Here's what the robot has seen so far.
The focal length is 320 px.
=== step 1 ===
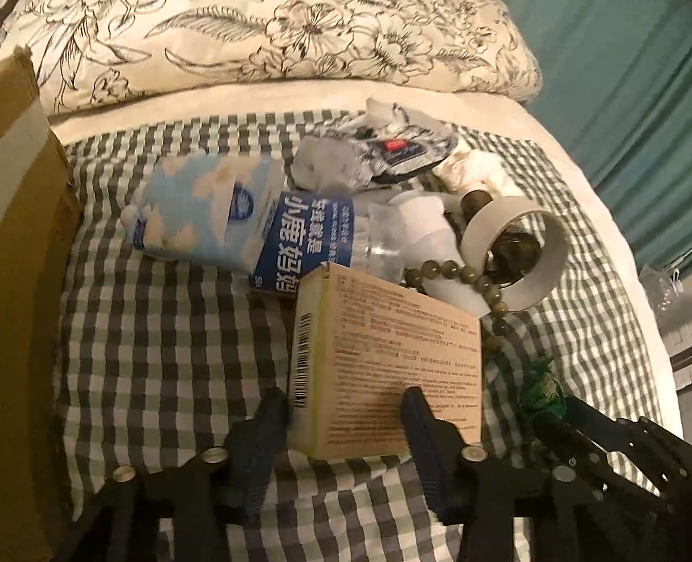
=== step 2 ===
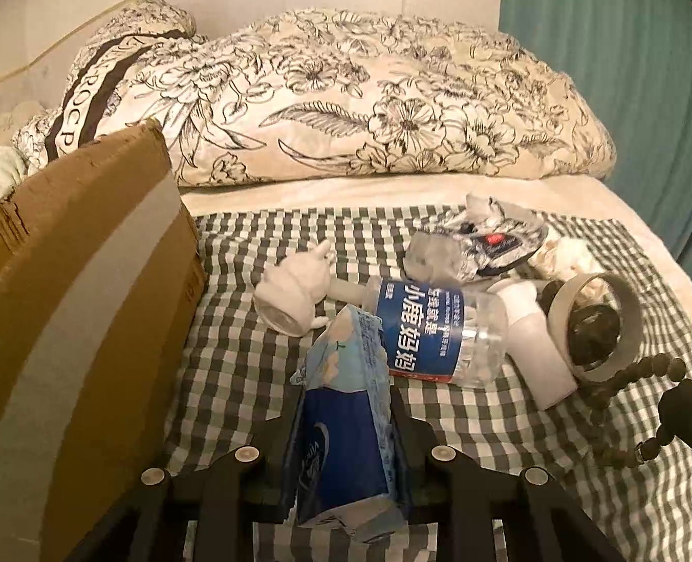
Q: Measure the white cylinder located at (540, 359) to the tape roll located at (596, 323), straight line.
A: 0.07 meters
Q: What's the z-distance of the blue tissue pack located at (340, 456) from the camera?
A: 0.08 meters
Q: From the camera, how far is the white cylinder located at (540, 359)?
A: 0.18 meters
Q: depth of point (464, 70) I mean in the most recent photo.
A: 0.43 meters
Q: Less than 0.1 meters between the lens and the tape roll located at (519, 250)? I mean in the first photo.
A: no
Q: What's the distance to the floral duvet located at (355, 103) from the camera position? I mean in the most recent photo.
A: 0.37 meters
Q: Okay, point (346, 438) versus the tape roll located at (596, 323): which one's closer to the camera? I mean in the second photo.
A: point (346, 438)
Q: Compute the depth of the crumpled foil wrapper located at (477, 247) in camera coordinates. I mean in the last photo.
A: 0.22 meters
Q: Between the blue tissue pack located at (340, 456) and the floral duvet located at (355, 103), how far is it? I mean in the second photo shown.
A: 0.40 meters
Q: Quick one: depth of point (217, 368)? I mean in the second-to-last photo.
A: 0.16 meters
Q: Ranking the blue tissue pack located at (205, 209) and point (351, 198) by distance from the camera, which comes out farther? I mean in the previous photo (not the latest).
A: point (351, 198)
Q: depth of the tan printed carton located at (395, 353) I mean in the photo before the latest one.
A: 0.12 meters
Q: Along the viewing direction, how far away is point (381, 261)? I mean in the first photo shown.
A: 0.16 meters
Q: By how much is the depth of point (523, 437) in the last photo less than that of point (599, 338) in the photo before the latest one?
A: 0.07 meters
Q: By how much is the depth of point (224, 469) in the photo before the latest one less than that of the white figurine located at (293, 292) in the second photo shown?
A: 0.14 meters
